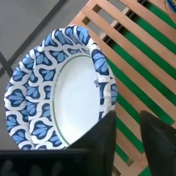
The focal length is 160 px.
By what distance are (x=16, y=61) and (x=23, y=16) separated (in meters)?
0.47

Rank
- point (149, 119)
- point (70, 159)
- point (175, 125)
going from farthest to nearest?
point (175, 125)
point (149, 119)
point (70, 159)

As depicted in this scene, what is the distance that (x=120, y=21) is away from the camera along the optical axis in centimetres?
25.0

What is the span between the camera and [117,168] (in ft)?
0.74

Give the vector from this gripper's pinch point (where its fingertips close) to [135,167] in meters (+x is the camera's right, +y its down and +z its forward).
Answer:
(0.039, 0.093, 0.110)

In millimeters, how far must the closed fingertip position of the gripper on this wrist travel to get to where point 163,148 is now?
44

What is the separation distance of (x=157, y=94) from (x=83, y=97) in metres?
0.11

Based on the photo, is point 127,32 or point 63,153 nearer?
point 63,153

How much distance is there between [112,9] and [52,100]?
0.573 ft

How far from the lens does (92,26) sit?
0.933ft

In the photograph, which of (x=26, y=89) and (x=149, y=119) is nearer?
(x=149, y=119)

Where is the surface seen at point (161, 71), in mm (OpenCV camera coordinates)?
(106, -24, 215)

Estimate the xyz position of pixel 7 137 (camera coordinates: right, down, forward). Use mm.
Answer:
(-767, 479, 1656)

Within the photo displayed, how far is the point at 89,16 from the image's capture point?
27.3 centimetres

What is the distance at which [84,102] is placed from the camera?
0.23 meters

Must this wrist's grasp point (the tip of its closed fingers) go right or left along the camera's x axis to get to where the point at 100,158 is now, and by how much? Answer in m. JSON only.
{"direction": "left", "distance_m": 0.024}

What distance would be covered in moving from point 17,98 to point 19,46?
163.0cm

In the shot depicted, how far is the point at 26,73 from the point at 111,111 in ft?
0.64

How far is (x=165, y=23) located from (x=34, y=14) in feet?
5.65

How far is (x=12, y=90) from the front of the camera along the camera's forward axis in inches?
10.02

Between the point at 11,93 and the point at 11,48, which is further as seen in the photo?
the point at 11,48

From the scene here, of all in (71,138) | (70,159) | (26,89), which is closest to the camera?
(70,159)

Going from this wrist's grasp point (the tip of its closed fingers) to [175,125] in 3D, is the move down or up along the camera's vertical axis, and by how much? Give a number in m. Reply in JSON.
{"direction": "down", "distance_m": 0.031}

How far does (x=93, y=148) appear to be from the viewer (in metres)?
0.06

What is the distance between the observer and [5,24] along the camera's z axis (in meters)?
1.82

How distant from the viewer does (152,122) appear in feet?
0.26

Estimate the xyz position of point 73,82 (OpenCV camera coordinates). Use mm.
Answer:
(-22, -8, 249)
